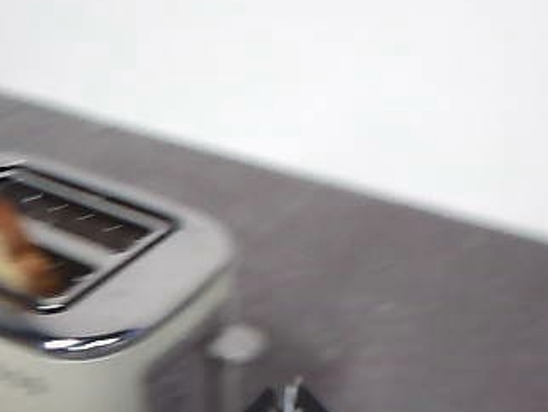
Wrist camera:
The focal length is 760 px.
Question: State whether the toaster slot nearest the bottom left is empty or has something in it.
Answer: Has something in it

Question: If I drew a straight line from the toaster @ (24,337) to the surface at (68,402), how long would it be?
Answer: 0.043m.

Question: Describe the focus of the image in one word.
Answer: Blurry

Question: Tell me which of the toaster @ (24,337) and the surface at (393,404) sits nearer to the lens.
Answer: The toaster @ (24,337).

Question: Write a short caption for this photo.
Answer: Toaster on a grey surface

